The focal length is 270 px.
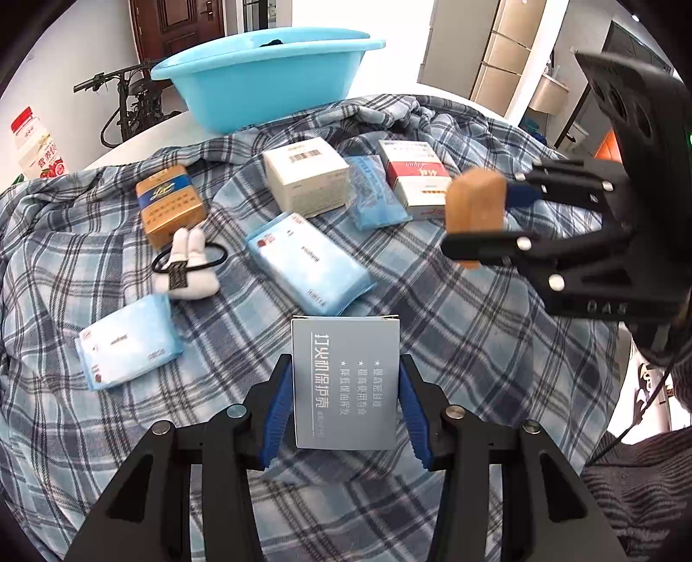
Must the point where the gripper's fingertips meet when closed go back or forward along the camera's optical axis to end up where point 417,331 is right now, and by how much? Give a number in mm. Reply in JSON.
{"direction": "forward", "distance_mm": 38}

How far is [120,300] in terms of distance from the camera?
15.2cm

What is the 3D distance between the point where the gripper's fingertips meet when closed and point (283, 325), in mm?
53

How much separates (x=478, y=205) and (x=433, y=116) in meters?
0.251

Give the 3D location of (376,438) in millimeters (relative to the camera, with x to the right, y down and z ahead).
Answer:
(14, 65, 105)

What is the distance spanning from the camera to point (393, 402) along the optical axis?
0.107 meters

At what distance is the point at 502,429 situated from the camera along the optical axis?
2.70 inches

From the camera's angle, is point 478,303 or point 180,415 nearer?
point 180,415

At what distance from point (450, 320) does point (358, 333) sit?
0.093 metres

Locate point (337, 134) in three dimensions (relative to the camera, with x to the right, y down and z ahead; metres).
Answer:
(-0.008, -0.157, 0.231)

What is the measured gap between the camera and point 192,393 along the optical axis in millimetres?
137

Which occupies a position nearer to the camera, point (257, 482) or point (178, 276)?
point (257, 482)

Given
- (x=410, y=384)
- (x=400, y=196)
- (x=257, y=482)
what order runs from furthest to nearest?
(x=400, y=196) > (x=257, y=482) > (x=410, y=384)

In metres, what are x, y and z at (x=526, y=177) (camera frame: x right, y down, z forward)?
(0.116, -0.074, 0.130)

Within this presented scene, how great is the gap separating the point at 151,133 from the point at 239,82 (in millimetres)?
249

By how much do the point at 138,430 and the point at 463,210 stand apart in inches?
9.29

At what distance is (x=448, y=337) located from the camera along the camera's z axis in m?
0.168

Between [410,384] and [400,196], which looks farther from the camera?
[400,196]

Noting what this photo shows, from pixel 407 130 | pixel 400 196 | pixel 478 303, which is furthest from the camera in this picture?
pixel 407 130

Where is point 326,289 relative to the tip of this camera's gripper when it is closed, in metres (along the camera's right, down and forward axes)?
(-0.011, -0.036, 0.024)

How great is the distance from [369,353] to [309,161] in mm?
143

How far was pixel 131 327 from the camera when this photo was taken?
125 millimetres

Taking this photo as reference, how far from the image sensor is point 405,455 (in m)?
0.125

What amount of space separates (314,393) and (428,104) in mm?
357

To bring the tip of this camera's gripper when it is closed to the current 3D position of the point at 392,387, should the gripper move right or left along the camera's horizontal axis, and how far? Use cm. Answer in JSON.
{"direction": "right", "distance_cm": 2.0}

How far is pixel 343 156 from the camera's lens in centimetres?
22.7

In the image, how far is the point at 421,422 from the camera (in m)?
0.077
